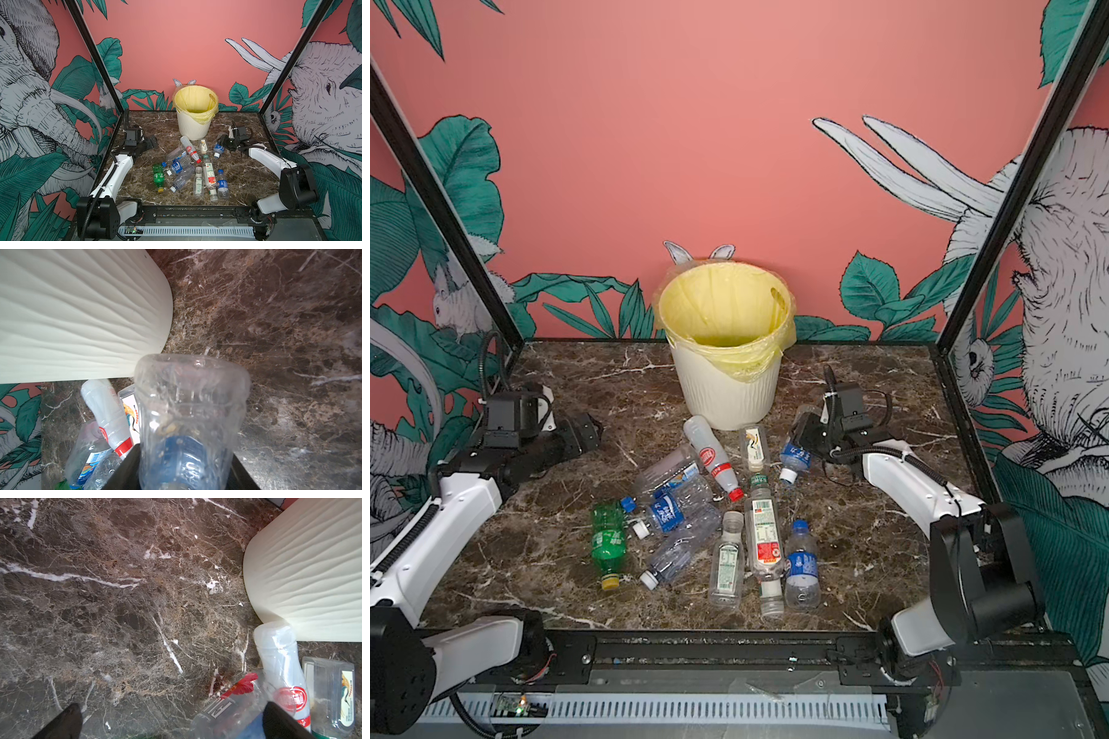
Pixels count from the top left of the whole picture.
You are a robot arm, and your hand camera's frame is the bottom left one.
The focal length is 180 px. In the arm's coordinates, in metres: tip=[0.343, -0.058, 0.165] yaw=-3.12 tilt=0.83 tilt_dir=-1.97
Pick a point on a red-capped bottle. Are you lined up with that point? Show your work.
Red-capped bottle: at (283, 670)
Going straight down, the gripper lands at: (122, 683)
Offset right in the image ≈ 0.217 m
Offset up in the image ≈ 0.011 m
Image right, in the arm's axes = (cos(yaw), sin(yaw)) = (cos(-3.12), sin(-3.12)) = (-1.000, -0.022)
Image up, in the arm's axes = (-sin(yaw), cos(yaw)) = (0.022, -1.000)
Move = offset right × image right + offset up × image up = 0.217 × (-1.000, -0.022) + 0.011 × (0.022, -1.000) = (-0.217, -0.016) m
Goal = tip + move = (0.343, -0.058) + (-0.217, -0.016) = (0.126, -0.074) m
Length of the move = √((-0.217)² + (-0.016)²) = 0.218 m
Lined up (within 0.02 m)? 0.218 ≥ 0.02, so no
